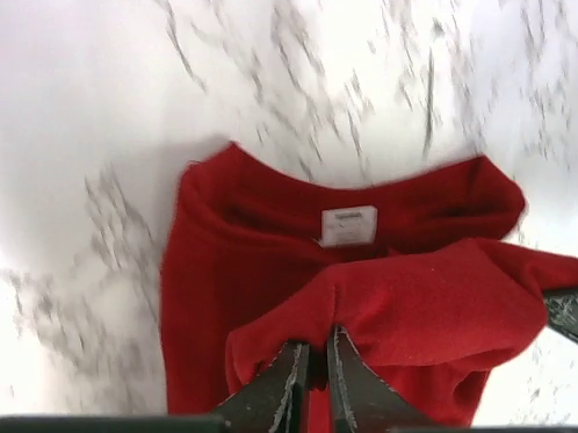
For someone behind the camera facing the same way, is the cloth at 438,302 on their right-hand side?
Yes

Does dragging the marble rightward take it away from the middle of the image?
No

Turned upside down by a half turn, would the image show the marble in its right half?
Yes

